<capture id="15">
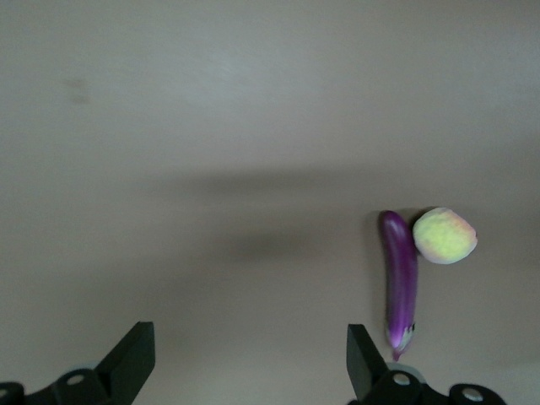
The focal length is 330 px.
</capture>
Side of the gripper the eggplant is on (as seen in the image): right
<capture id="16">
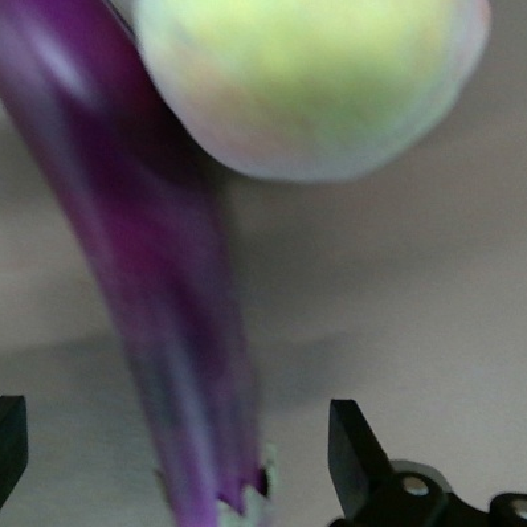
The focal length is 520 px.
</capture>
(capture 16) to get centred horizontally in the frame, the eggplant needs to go right.
